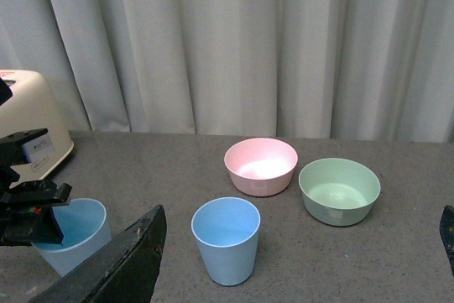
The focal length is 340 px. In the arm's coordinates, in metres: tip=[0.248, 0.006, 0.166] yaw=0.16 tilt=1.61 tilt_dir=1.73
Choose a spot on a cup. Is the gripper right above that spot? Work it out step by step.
Cup: pixel (227, 223)
Going straight down, the gripper lands: below the image
Offset right in the image ≈ -0.067 m
Offset up in the image ≈ 0.242 m
Image right, in the arm's axes = (cos(yaw), sin(yaw)) = (cos(0.16), sin(0.16)) = (0.987, 0.159)
Image up, in the arm's axes = (-sin(yaw), cos(yaw)) = (-0.159, 0.987)
Move = offset right * image right + offset up * image up = -0.067 * (0.987, 0.159) + 0.242 * (-0.159, 0.987) = (-0.105, 0.228) m
New position = tip + move = (0.248, 0.006) + (-0.105, 0.228) = (0.143, 0.234) m
Length of the move = sqrt((-0.105)^2 + 0.228^2) = 0.251 m
Lined up (within 0.02 m)? 0.251 >= 0.02, so no
